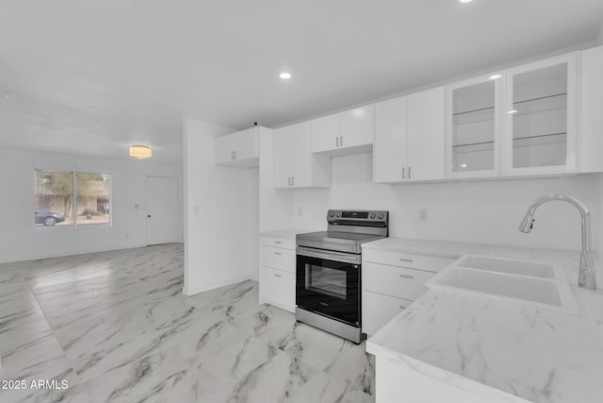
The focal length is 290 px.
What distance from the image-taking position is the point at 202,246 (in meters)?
3.94

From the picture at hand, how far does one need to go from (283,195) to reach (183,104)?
1573 millimetres

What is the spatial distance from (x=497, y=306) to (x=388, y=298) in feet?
4.84

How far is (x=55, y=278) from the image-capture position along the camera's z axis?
183 inches

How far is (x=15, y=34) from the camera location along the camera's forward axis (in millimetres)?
1934

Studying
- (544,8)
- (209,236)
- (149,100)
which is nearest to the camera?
(544,8)

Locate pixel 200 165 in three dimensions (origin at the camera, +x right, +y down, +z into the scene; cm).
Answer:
(-136, -48, 392)

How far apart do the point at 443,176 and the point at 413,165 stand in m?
0.26

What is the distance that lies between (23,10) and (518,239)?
3.69m

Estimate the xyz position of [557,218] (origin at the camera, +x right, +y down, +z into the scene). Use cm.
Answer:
(192, 13, 219)

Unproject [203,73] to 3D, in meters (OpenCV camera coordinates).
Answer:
(-0.85, -1.12, 2.54)

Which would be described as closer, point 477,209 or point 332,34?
point 332,34

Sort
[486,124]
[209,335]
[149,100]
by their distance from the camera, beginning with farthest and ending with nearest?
[149,100] → [209,335] → [486,124]

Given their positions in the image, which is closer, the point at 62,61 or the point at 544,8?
the point at 544,8

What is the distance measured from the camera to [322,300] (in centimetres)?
277

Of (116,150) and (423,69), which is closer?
(423,69)

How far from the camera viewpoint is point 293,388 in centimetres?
194

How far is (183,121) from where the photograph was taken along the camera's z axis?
393 centimetres

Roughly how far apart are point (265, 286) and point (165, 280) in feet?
6.70

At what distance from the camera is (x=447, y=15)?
5.83 ft

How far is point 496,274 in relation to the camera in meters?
1.44

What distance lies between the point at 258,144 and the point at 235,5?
1888 mm

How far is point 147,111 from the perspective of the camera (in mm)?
3590
